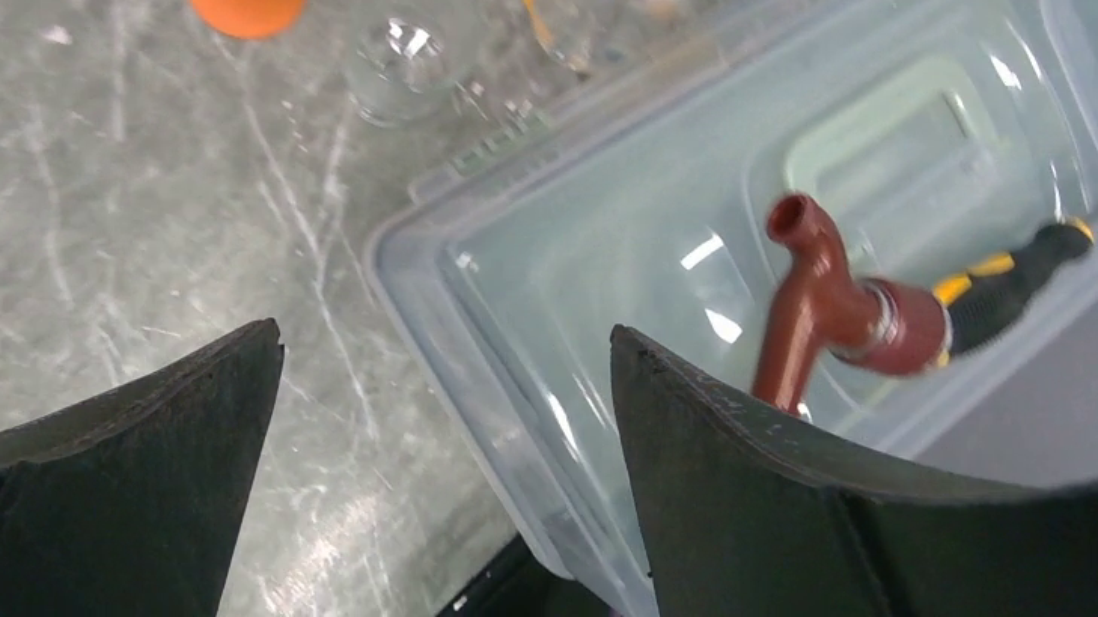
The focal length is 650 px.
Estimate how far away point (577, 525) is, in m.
0.26
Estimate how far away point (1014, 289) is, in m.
0.27
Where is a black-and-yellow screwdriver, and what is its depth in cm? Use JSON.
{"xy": [987, 294], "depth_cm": 26.6}
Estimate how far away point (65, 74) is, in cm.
38.4
